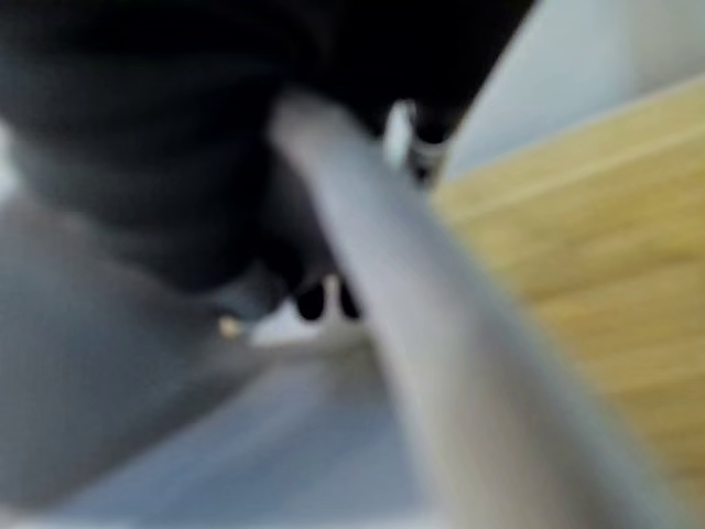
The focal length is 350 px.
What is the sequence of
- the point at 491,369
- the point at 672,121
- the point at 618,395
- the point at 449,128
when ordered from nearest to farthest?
the point at 491,369 → the point at 449,128 → the point at 672,121 → the point at 618,395

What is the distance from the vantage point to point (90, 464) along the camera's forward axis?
0.10 m

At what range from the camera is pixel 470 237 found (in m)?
0.21

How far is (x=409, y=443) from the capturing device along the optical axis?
7.7cm

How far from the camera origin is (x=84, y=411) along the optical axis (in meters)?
0.10

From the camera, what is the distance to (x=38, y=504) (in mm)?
100

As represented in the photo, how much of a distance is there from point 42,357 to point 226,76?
105 mm

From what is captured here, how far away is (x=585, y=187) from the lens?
177 mm

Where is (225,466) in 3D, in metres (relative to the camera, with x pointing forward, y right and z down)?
(0.095, -0.030, 0.051)

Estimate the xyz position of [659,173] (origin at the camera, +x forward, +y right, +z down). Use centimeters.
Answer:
(16.5, 15.4, -5.1)

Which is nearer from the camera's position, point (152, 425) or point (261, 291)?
point (261, 291)

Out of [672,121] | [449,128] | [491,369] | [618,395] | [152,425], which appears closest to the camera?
[491,369]

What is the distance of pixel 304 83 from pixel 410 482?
80mm

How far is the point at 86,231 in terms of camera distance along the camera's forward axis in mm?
64

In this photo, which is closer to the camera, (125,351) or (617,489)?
(617,489)

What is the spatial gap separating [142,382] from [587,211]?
0.705 feet

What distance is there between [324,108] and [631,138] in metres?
0.18

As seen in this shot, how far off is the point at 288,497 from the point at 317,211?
0.07m

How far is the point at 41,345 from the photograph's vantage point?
0.342ft

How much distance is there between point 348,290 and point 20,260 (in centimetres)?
10.4

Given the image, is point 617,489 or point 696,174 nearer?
point 617,489

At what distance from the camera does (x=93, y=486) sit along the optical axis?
0.10m

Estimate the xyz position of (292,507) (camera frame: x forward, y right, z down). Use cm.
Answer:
(7.7, -1.0, 5.0)
